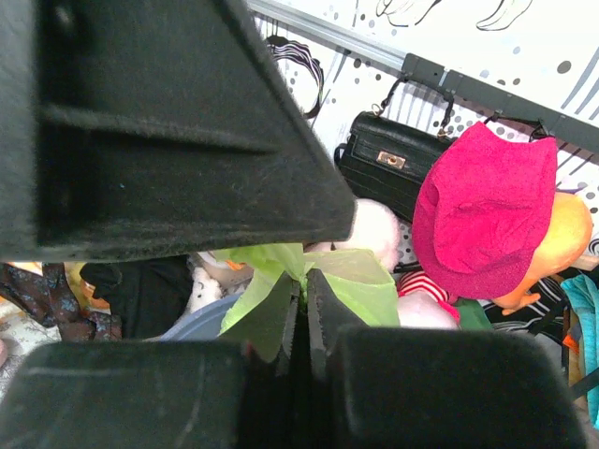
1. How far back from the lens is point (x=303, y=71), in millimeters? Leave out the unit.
690
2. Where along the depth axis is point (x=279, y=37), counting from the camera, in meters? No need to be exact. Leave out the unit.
0.69
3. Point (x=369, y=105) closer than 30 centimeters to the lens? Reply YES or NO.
NO
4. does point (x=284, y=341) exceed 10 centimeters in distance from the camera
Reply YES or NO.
NO
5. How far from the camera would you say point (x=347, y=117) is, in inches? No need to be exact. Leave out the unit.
27
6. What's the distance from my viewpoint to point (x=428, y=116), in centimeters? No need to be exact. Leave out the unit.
59
